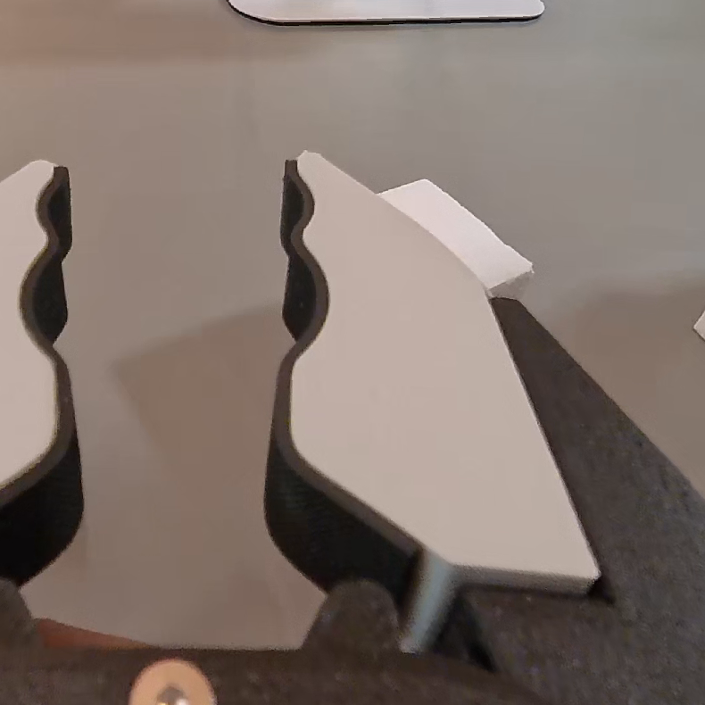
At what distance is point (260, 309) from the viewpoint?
26.2cm

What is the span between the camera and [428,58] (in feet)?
1.402

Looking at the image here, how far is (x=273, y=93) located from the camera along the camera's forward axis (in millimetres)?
362

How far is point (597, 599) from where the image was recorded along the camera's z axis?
7.2cm

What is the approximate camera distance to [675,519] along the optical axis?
0.258 feet

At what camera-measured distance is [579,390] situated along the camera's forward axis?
0.089m

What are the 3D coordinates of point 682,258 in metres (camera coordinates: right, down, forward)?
(0.132, -0.046, 0.343)

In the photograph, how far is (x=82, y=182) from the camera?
0.281 metres

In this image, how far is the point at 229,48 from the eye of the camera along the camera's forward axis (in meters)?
0.385

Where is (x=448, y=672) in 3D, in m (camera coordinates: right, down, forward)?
(0.005, 0.022, 0.060)

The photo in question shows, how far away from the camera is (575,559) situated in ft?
0.242
